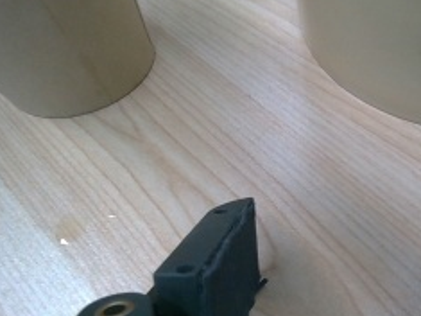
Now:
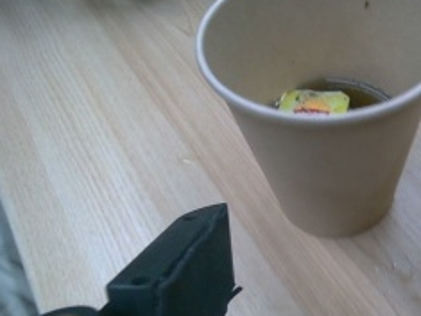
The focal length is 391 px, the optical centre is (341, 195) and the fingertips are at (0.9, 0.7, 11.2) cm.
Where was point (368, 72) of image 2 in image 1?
out of view
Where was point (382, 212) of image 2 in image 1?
[133, 83]
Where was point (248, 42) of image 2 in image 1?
out of view
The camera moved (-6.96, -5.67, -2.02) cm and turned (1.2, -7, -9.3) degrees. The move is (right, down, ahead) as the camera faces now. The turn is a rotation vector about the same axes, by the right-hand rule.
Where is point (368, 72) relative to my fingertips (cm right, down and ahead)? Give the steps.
Match in image 1: out of view, so can't triangulate
Depth by eye ≈ 15.5 cm
Right of the camera = (x - centre x) · depth / focal length = (368 - 341) · 15.5 / 391 = 1.1 cm
Down from the camera = (y - centre y) · depth / focal length = (72 - 195) · 15.5 / 391 = -4.9 cm
From the fingertips = (right, down, depth) - fingertips = (1.1, -4.9, 15.5) - (0.9, 0.7, 11.2) = (0.2, -5.6, 4.3) cm
Between the fingers? no
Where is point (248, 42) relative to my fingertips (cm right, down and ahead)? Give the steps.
Match in image 1: out of view, so can't triangulate
Depth by eye ≈ 13.0 cm
Right of the camera = (x - centre x) · depth / focal length = (248 - 341) · 13.0 / 391 = -3.1 cm
Down from the camera = (y - centre y) · depth / focal length = (42 - 195) · 13.0 / 391 = -5.1 cm
From the fingertips = (right, down, depth) - fingertips = (-3.1, -5.1, 13.0) - (0.9, 0.7, 11.2) = (-4.0, -5.8, 1.8) cm
Between the fingers? no
